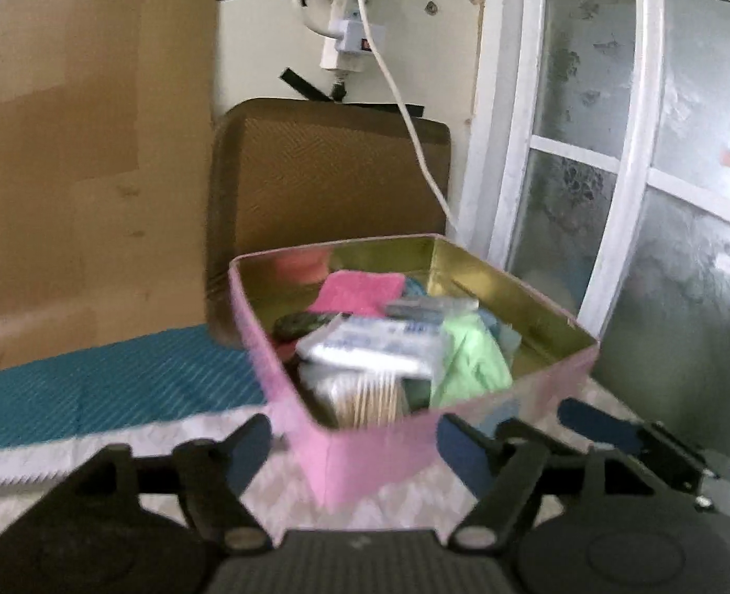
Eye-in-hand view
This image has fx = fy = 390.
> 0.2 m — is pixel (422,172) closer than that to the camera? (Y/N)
N
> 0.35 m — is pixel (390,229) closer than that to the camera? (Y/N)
N
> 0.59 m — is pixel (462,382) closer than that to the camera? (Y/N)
Y
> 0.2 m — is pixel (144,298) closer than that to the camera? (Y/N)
N
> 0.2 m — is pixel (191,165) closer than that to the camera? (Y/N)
N
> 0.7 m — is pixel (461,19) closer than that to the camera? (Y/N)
Y
